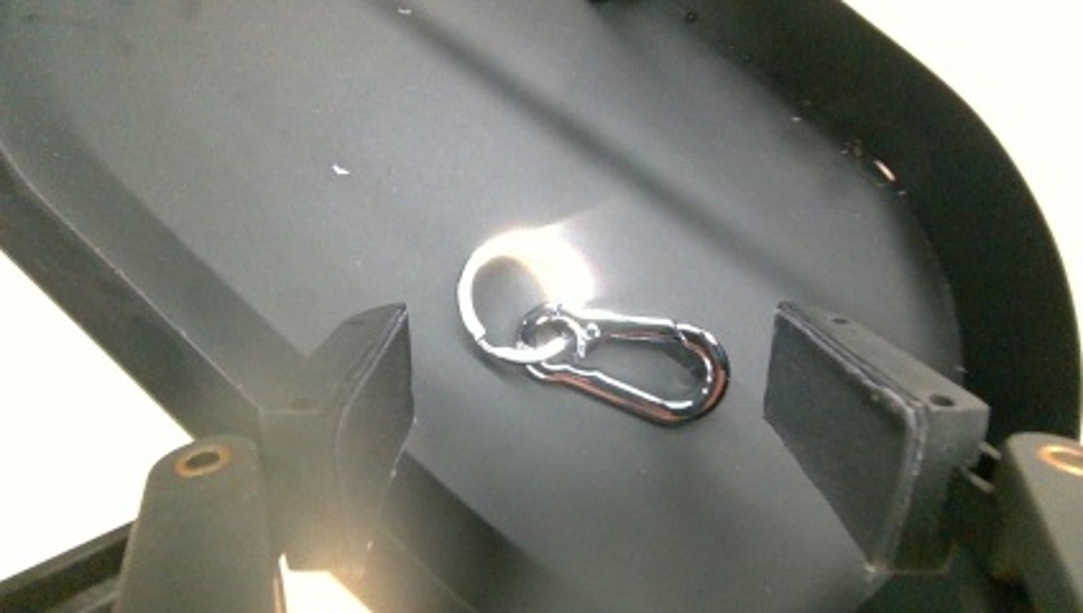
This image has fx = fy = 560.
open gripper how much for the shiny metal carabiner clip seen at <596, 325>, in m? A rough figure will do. approximately 0.02m
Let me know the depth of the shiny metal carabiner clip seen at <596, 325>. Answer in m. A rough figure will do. approximately 0.14m
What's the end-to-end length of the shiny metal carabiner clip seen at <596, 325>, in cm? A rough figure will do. approximately 5cm
